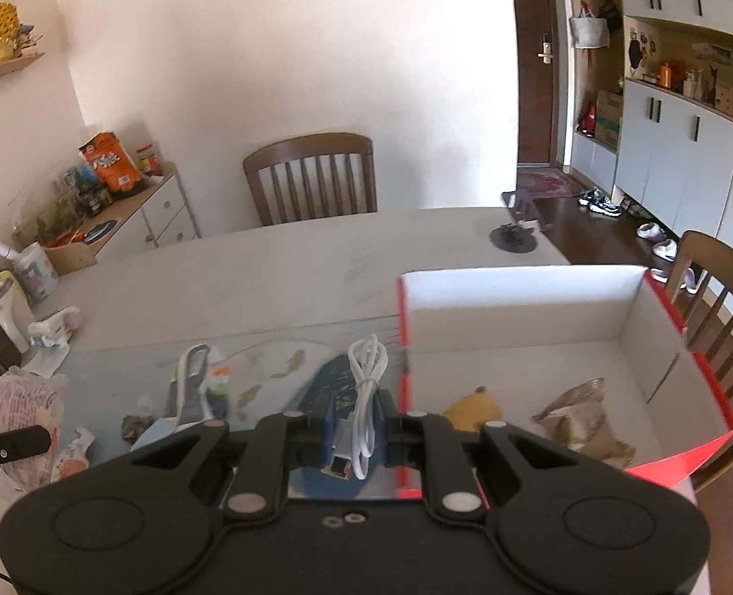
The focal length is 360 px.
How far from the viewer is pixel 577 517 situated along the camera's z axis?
45 millimetres

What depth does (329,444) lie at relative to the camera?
3.95 inches

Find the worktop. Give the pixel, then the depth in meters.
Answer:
[266,282], 0.552 meters

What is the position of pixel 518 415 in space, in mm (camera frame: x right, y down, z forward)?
(151, 115, 325)

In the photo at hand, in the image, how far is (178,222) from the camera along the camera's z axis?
3.948ft

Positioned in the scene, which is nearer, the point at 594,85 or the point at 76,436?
the point at 76,436

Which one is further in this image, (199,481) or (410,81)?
(410,81)

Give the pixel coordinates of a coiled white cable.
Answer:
[366, 385]

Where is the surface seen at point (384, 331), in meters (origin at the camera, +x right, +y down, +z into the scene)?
(0.022, 0.041, 0.442)

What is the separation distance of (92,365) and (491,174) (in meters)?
1.371

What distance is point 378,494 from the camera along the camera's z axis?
28.6 centimetres

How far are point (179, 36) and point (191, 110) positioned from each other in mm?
292

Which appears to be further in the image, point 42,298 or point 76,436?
point 42,298

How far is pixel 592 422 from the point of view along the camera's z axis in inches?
10.15

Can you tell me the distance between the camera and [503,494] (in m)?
0.065

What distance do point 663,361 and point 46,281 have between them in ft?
3.803

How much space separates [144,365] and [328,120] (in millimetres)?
1021

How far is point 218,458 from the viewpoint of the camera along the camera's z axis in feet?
0.246

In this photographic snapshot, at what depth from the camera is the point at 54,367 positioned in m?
0.444
